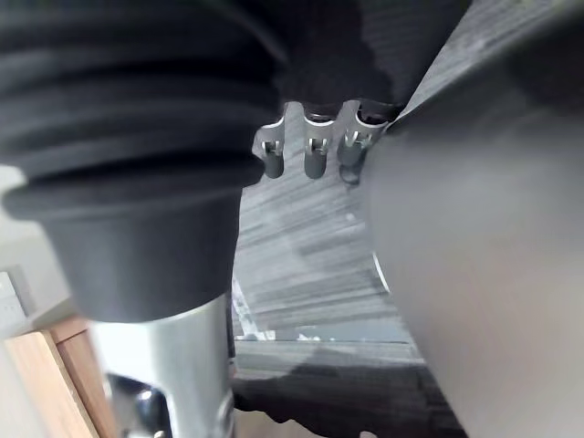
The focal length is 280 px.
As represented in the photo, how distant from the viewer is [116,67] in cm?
4.2

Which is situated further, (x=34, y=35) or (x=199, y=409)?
(x=199, y=409)

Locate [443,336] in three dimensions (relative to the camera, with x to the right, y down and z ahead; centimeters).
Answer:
(4.6, 3.1, 8.1)

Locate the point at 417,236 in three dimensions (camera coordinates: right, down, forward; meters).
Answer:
(0.041, 0.002, 0.085)

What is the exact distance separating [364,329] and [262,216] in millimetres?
374

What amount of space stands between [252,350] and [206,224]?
0.909m

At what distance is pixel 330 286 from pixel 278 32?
63.7cm

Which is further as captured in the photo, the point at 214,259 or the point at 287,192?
the point at 287,192

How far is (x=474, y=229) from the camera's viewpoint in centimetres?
7.2

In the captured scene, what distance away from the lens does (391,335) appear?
599 mm

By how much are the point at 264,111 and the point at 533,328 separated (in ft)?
0.256

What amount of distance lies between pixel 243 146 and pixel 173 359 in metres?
0.049

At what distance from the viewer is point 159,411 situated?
0.061 metres

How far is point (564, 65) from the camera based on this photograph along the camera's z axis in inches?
2.45

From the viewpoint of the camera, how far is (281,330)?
78.8 cm

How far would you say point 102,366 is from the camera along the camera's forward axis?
6.3cm

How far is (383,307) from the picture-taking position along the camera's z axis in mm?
597

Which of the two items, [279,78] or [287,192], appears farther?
[287,192]

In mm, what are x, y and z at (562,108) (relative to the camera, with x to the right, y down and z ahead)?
(61, -27, 59)

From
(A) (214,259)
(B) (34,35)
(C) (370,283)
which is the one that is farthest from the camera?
(C) (370,283)

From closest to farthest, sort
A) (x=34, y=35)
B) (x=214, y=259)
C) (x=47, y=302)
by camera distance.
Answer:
(x=34, y=35)
(x=214, y=259)
(x=47, y=302)

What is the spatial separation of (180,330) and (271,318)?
30.52 inches

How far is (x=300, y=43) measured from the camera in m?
0.066
